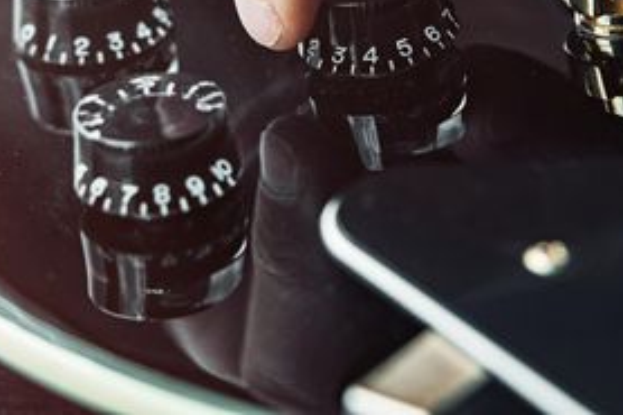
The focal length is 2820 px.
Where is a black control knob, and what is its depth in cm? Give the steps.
Position in the image: (160, 196)
Endpoints: (149, 75), (169, 317)
Span in the image = √((169 - 149)² + (317 - 75)²) = 243 px
Physical span ≈ 3.4 cm
Distance from the camera = focal length · physical span / span in the image = 2820 · 3.4 / 243 = 39.5 cm
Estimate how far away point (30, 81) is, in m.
0.442
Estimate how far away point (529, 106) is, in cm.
41.3
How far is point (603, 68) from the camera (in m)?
0.419
